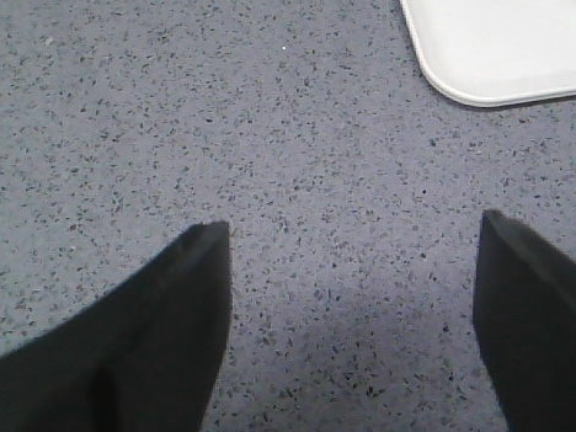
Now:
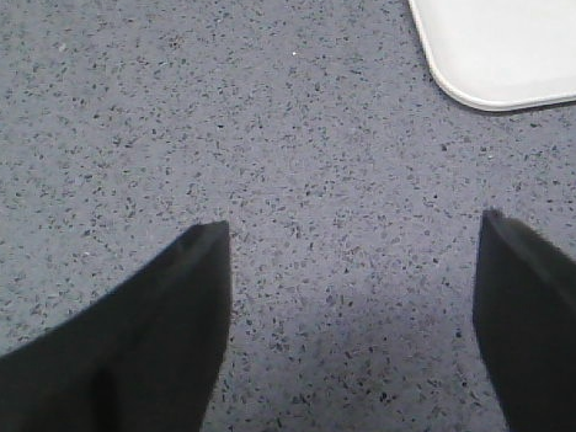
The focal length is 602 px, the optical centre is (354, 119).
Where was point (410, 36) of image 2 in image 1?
[400, 31]
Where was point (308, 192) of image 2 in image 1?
[296, 187]
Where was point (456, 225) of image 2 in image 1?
[444, 220]
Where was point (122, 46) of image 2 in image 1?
[110, 39]
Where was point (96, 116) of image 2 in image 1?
[83, 109]
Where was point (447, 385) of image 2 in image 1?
[433, 379]
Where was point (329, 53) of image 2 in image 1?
[318, 48]
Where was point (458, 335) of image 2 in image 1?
[445, 329]
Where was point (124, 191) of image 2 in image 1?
[111, 185]
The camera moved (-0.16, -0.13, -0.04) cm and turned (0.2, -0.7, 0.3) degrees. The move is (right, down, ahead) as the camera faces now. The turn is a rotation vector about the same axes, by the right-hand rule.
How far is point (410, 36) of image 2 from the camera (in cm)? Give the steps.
Match in image 1: (400, 31)
Lens distortion: small
Corrected for the turn = (400, 31) rotated by (-0.2, 0.7, -0.3) degrees = (407, 33)
Parallax in x = 407 − 410 = -3 px, too small to triangulate
Estimated depth ≈ 34.8 cm
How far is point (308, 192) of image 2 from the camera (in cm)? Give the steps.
Match in image 1: (296, 187)
Lens distortion: small
Corrected for the turn = (296, 187) rotated by (-0.2, 0.7, -0.3) degrees = (304, 189)
Parallax in x = 304 − 308 = -4 px, too small to triangulate
Estimated depth ≈ 29.3 cm
